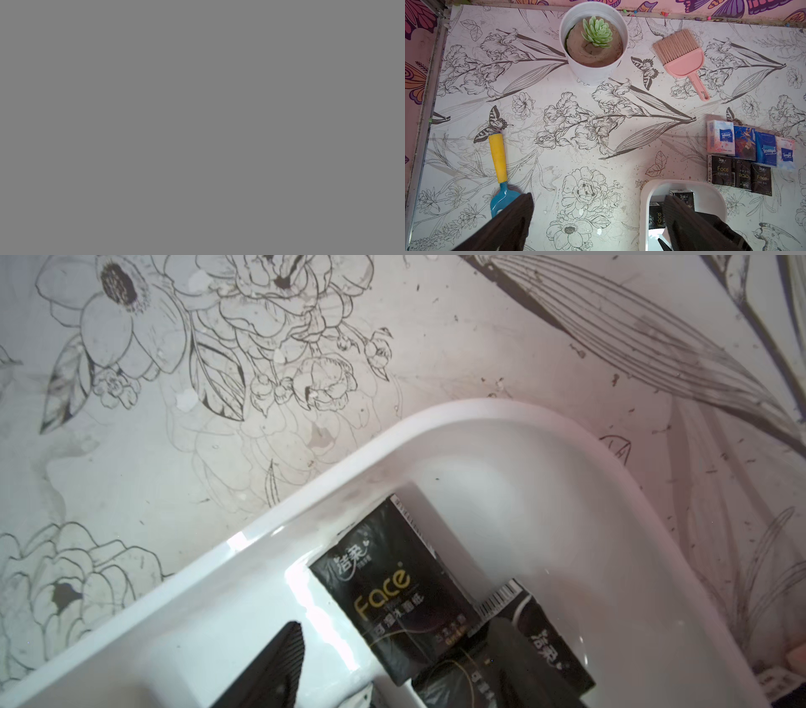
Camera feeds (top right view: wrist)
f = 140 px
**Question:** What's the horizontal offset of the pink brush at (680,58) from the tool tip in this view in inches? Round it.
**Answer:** The sideways correction needed to align the end effector with the pink brush at (680,58) is 9 inches right.

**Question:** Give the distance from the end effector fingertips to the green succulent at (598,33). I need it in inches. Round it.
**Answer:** Right now, the green succulent at (598,33) is 10 inches from the gripper tips.

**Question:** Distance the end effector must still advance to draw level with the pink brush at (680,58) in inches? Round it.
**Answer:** Moving straight along its axis, the tool tip reaches the level of the pink brush at (680,58) after 14 inches.

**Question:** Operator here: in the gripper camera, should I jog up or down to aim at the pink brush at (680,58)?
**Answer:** To line up on the pink brush at (680,58), the camera view shows the gripper should go up.

